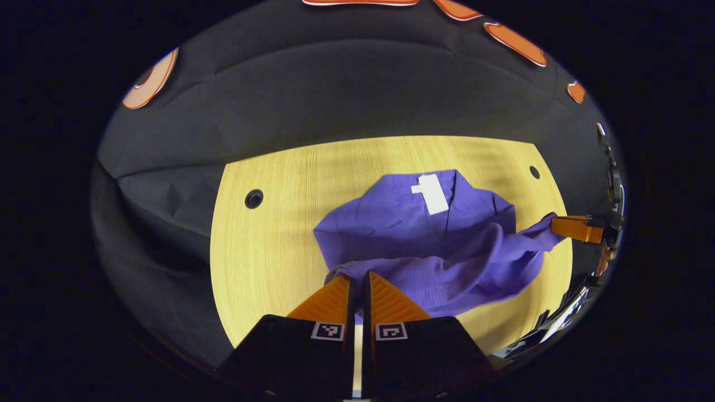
Input: The wooden table located at (268, 263) from point (231, 249), distance?
Output: 0.120 metres
Input: Compared with point (278, 147), is the wooden table located at (268, 263) farther from the camera? Yes or no?
Output: no
Input: dist point (278, 147) to point (308, 281)?
Output: 0.369 metres
Input: Is the distance from the camera to point (261, 171) smaller than the distance from the camera to point (308, 281)? Yes or no?
Output: no
Input: For the log: distance between point (238, 237) and point (412, 202)?
Output: 0.424 metres
